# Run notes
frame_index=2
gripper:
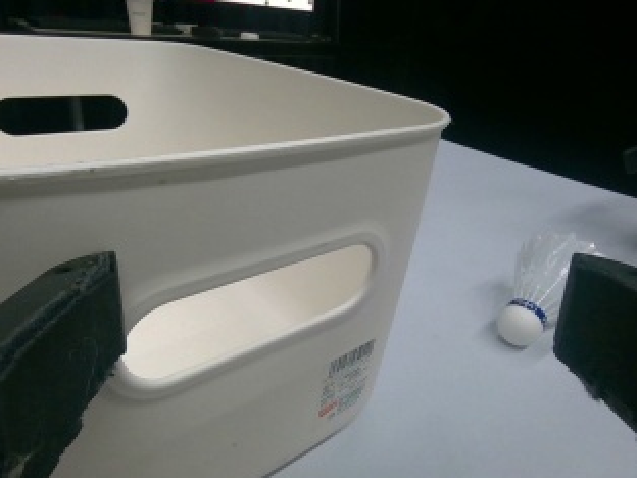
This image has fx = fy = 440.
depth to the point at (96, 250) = 8.7 centimeters.
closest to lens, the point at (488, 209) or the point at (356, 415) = The point at (356, 415).
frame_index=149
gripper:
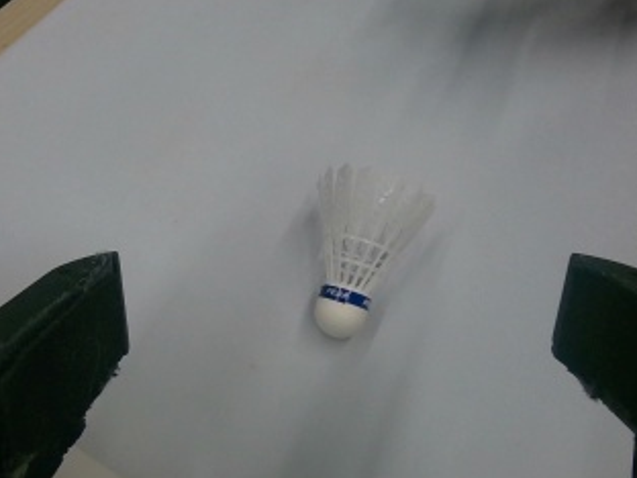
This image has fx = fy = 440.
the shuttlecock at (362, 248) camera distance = 21.6 centimeters.
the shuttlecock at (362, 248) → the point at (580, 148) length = 17.3 centimeters.
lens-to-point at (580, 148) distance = 28.7 centimeters.
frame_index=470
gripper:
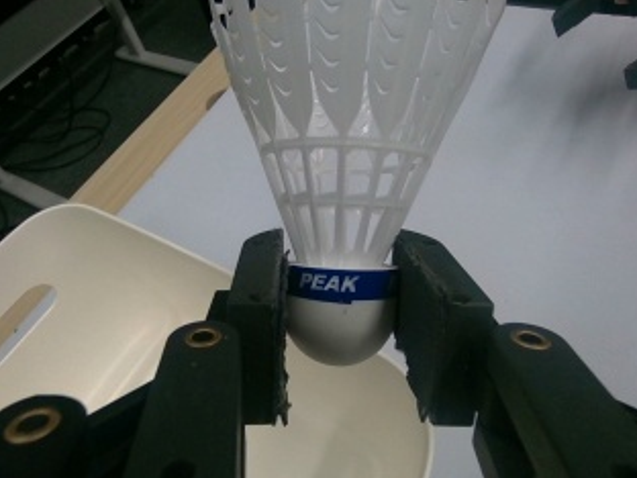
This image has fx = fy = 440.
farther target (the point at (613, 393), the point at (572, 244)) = The point at (572, 244).
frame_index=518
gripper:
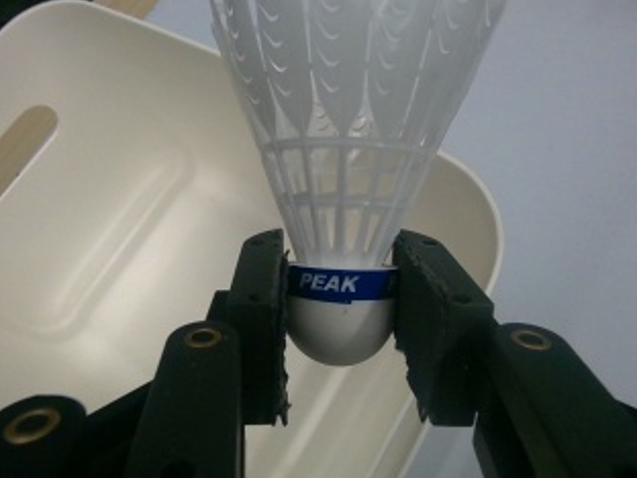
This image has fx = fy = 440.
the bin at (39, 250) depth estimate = 28.9 centimeters.
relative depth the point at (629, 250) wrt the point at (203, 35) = -11.9 centimeters.
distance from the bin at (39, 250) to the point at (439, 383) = 29.7 centimeters.
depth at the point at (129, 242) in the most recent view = 32.8 centimeters.
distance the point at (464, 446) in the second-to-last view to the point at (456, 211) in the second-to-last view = 19.6 centimeters.
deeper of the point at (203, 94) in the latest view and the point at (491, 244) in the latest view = The point at (203, 94) in the latest view.
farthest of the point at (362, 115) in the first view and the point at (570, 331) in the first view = The point at (362, 115) in the first view.
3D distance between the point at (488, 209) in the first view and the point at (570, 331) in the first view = 44.8 centimeters.
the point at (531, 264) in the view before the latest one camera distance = 36.5 centimeters.
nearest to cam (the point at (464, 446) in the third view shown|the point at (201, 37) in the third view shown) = The point at (464, 446) in the third view shown.
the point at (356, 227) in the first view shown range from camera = 13.7 centimeters.
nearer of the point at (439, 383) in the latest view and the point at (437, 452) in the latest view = The point at (439, 383) in the latest view.
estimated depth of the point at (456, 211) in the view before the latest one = 40.4 centimeters.
